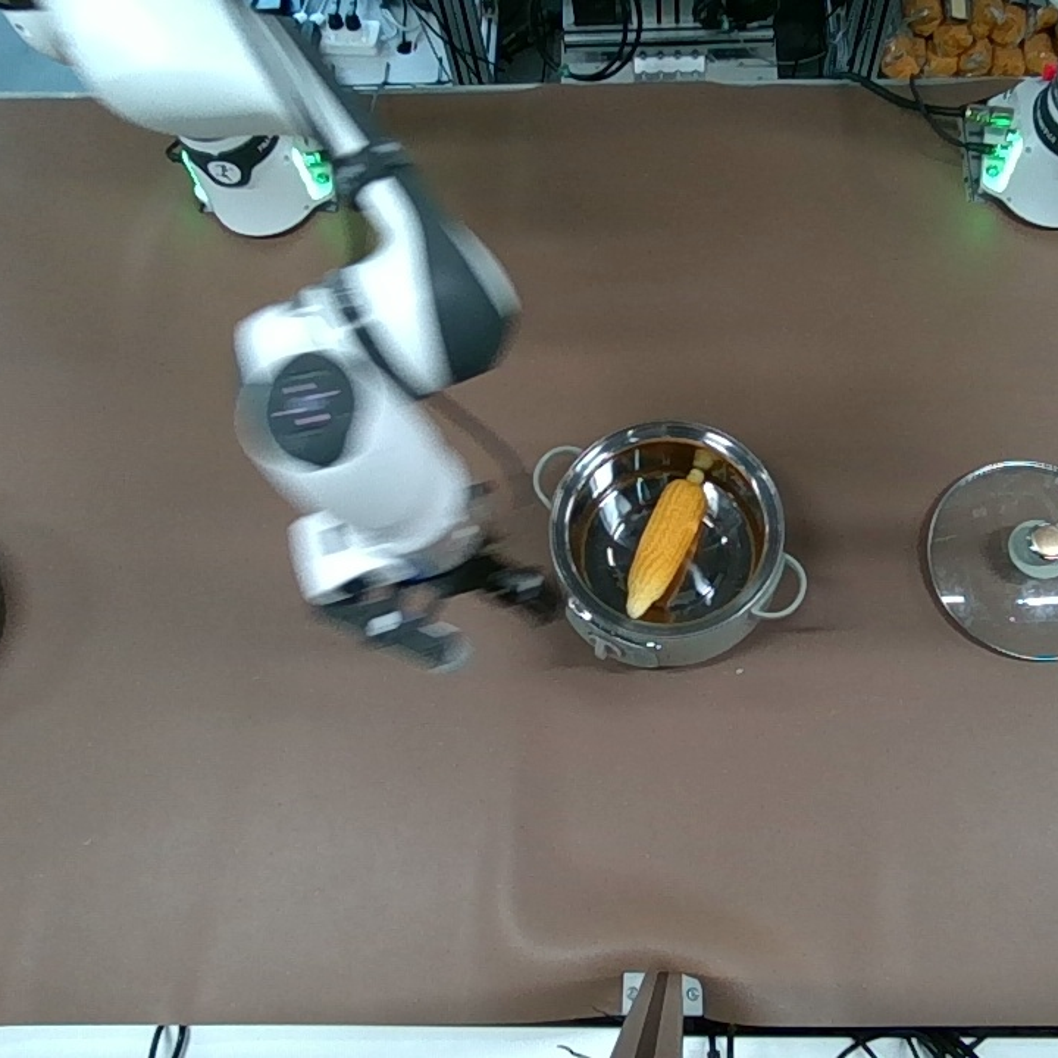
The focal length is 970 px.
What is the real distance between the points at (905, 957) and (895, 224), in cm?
88.2
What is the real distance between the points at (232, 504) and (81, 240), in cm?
46.4
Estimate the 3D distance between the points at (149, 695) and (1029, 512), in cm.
101.4
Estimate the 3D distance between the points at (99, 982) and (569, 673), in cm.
55.7
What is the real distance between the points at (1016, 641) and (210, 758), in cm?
88.7
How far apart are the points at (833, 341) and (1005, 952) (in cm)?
71.1
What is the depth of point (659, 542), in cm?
99.7
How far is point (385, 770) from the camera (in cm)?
104.0
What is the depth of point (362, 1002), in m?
0.96
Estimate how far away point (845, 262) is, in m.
1.25
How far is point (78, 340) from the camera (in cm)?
122.7
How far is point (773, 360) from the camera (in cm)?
119.6
